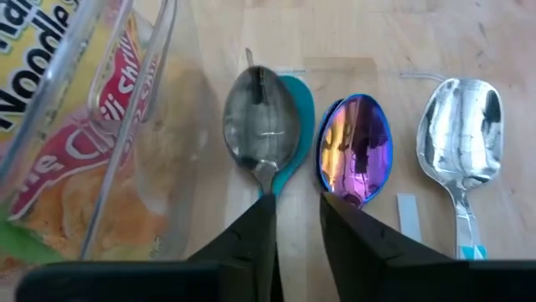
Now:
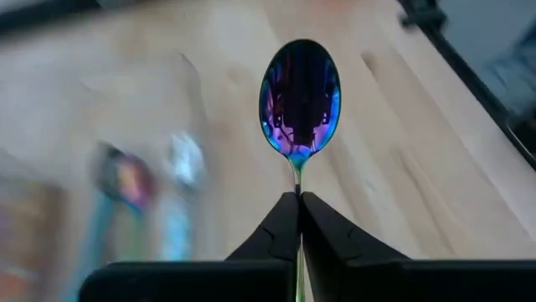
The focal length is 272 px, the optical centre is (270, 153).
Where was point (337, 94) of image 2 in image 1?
moved
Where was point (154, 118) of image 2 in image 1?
[378, 29]
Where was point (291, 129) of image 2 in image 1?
moved
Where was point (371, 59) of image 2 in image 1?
out of view
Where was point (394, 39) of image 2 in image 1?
out of view
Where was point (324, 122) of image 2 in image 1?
moved
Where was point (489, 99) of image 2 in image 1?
out of view
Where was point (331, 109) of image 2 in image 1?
moved
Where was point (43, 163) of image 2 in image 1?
[186, 46]
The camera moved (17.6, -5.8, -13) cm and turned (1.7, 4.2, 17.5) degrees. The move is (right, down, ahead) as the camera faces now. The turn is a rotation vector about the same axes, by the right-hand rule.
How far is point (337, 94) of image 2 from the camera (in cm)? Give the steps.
Match in image 1: it moved, so can't triangulate
Depth by eye ≈ 11.0 cm
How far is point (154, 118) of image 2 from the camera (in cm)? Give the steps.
Match in image 1: (378, 29)
Lens distortion: small
With the camera's turn undone = (378, 29) rotated by (-1.7, -4.2, -17.5) degrees = (315, 18)
Shift in x = 315 - 154 = 161 px
Pixels from centre = 315 - 270 = 45 px
Depth = (focal length · move right - pixels from centre · move ahead) / shift = (272 · 17.6 - 45 · (-13)) / 161 = (4787.2 - (-585)) / 161 = 5372.2 / 161 = 33.4 cm
